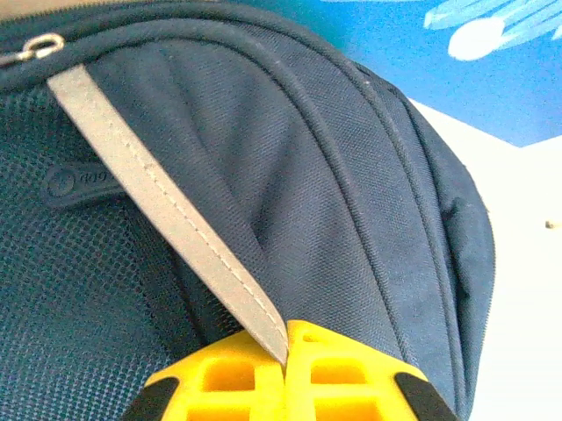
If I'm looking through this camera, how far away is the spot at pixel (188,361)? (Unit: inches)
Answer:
2.7 in.
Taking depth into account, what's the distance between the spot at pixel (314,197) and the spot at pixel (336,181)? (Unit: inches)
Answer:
~0.4 in
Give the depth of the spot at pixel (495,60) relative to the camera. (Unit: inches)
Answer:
I'd estimate 11.3 in.
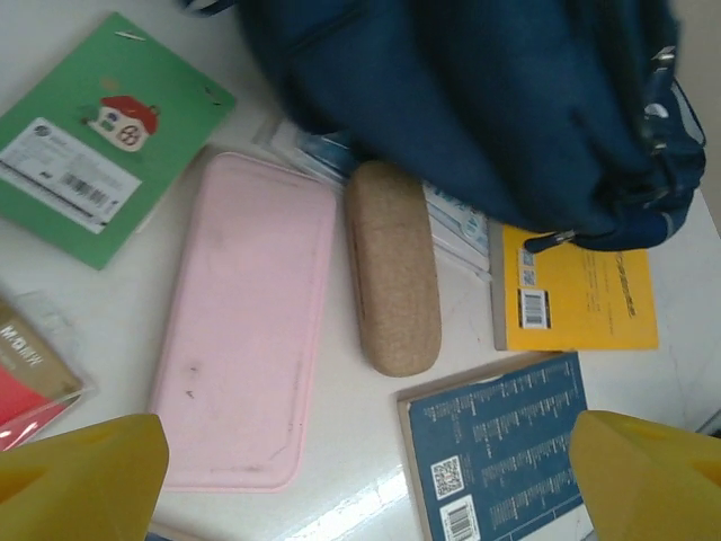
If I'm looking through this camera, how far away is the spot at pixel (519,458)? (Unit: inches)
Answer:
14.0 in.
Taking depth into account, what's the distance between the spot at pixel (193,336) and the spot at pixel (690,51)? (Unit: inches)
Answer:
~28.8 in
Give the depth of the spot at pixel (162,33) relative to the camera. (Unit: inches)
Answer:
I'd estimate 12.2 in.
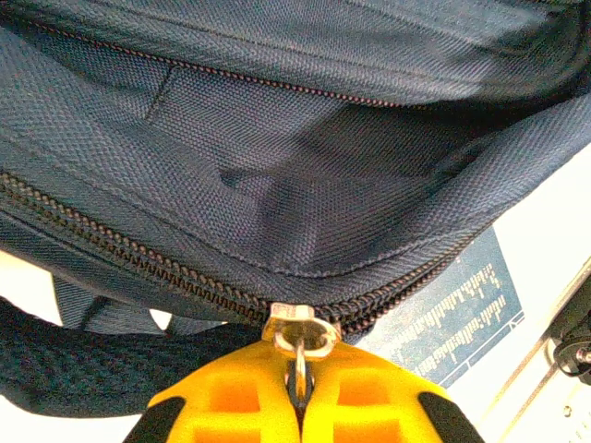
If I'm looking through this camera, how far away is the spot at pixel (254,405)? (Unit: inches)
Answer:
2.5 in.
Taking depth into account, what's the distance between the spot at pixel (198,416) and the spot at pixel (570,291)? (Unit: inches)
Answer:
~14.3 in
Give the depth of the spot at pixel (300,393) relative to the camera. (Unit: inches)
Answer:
I'd estimate 2.5 in.
